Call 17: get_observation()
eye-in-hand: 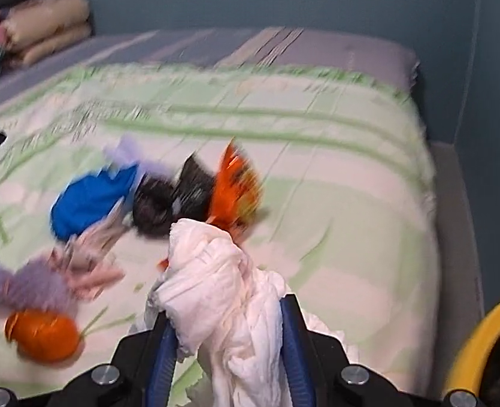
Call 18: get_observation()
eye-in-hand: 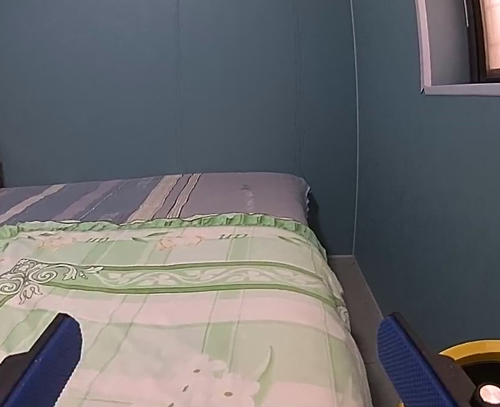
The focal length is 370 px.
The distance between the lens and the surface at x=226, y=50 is 169cm.
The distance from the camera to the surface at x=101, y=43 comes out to 170cm.
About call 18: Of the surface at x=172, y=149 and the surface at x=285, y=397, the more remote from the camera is the surface at x=172, y=149.
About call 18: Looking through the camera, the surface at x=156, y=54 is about 171cm away.
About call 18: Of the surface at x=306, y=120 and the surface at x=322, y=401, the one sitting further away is the surface at x=306, y=120.
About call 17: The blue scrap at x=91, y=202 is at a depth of 39cm.
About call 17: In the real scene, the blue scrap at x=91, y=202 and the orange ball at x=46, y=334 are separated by 19cm, point to point.
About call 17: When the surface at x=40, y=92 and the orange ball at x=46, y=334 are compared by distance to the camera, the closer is the orange ball at x=46, y=334.
